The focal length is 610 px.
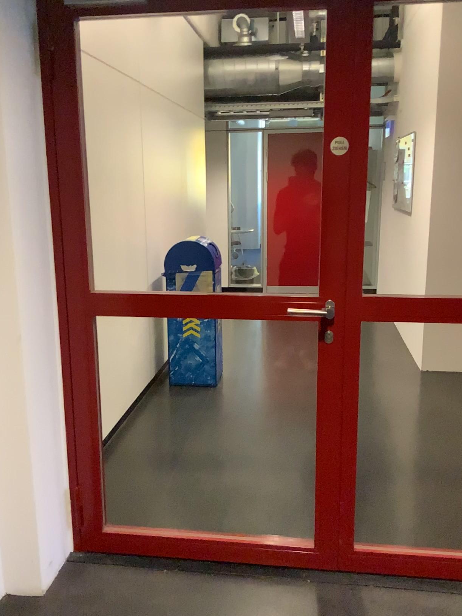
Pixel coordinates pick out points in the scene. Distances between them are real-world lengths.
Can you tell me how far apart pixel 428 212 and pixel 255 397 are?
6.47 feet

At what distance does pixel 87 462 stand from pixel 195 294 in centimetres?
82

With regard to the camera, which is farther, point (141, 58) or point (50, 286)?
point (141, 58)

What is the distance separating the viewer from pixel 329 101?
2.03m

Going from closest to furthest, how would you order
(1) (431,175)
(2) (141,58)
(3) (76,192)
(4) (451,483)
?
1. (3) (76,192)
2. (4) (451,483)
3. (2) (141,58)
4. (1) (431,175)

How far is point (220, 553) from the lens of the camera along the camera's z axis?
241 centimetres

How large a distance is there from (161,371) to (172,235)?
3.69 ft

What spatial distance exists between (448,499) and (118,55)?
303cm

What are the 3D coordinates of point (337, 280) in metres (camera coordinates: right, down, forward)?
(0.38, -0.10, 2.13)

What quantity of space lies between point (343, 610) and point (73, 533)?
1100mm

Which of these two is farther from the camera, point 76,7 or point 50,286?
point 50,286

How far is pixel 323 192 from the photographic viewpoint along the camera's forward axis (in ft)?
6.93

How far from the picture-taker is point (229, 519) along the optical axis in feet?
8.83

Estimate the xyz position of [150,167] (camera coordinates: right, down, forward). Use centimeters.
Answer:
(-57, -100, 427)

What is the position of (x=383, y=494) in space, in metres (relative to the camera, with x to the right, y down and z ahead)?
(0.73, 0.90, 2.93)

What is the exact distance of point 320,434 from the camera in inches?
89.0

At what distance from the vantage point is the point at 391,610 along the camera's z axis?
7.06 feet

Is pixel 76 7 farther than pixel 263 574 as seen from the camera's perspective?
No

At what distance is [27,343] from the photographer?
208cm

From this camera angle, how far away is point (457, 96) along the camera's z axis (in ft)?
14.6

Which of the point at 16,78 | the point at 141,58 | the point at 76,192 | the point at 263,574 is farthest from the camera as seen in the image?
the point at 141,58

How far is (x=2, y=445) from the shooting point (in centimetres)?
212

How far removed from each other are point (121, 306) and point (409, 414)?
2.42 m
